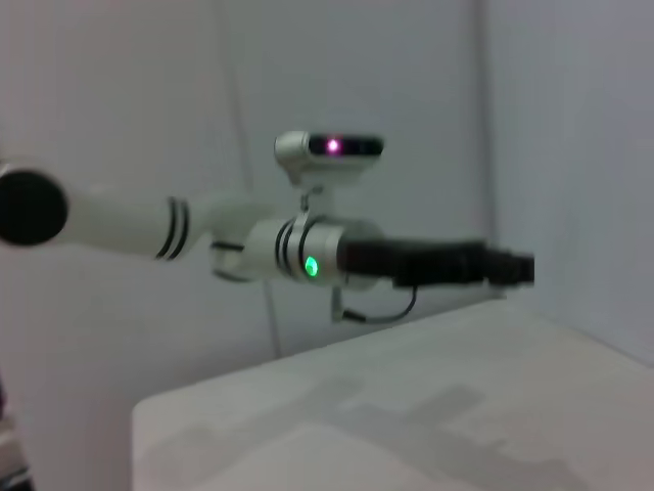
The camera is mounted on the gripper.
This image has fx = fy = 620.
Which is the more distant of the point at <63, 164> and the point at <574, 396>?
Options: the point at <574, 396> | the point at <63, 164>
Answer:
the point at <63, 164>
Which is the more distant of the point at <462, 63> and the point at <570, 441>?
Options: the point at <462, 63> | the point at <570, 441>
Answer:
the point at <462, 63>
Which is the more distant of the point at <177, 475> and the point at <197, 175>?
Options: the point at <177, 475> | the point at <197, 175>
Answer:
the point at <197, 175>
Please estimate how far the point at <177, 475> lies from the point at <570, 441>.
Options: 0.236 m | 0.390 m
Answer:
0.390 m
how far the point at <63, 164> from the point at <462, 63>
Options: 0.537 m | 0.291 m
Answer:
0.537 m
